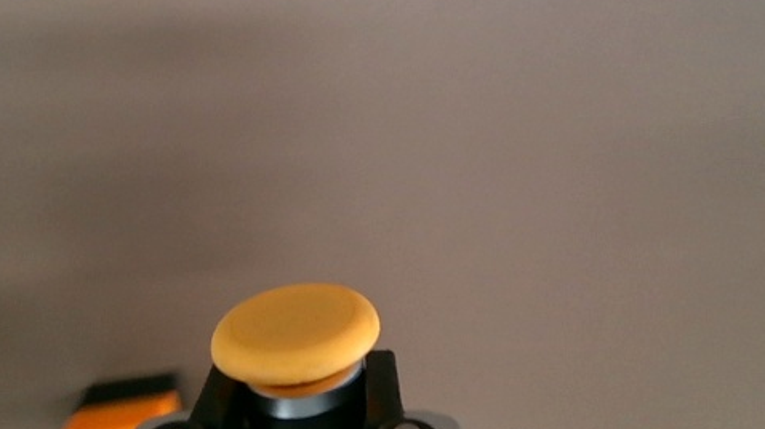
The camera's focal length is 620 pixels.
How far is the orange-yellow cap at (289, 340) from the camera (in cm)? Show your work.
True size ≈ 3.7 cm
Edge pixels: (212, 340), (376, 340)
Size in the image = 376 - 212 = 164 px
Depth = focal length · true size / size in the image = 620 · 3.7 / 164 = 14.0 cm
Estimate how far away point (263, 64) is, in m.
0.407
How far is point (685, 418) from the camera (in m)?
0.502
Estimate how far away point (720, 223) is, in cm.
45.6
